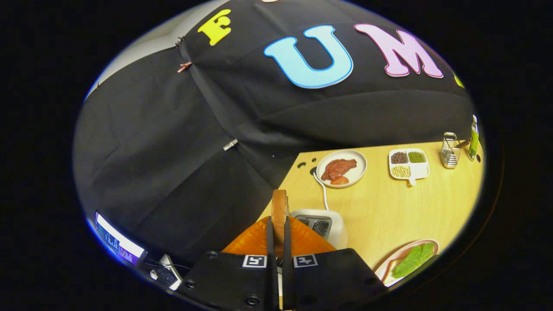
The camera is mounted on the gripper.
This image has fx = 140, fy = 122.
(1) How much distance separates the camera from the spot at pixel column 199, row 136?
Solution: Estimated at 71.7 cm.
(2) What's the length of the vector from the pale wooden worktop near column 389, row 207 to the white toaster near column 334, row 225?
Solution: About 23.5 cm apart.
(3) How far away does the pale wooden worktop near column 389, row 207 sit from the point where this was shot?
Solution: Looks like 29.5 cm.
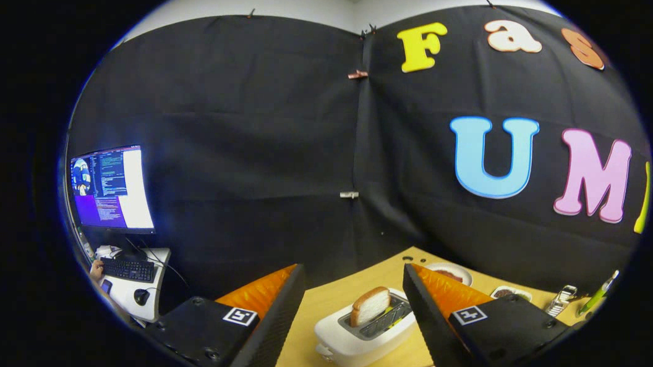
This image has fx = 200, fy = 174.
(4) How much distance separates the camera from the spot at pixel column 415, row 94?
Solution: Estimated at 77.3 cm.
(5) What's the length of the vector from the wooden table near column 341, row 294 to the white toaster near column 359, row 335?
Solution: About 31.6 cm apart.
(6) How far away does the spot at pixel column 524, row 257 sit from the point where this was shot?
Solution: Looks like 39.1 cm.
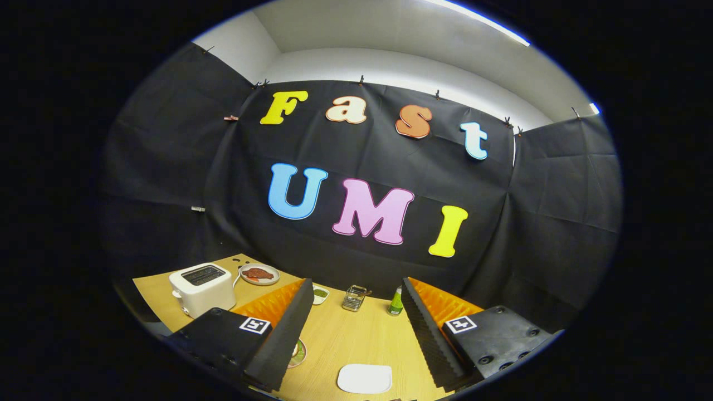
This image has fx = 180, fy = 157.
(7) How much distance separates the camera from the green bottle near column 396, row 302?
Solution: Estimated at 62.0 cm.
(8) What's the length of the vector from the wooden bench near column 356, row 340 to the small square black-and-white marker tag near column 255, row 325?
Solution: About 57.0 cm apart.
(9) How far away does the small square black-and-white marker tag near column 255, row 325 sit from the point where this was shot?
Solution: Looks like 5.8 cm.
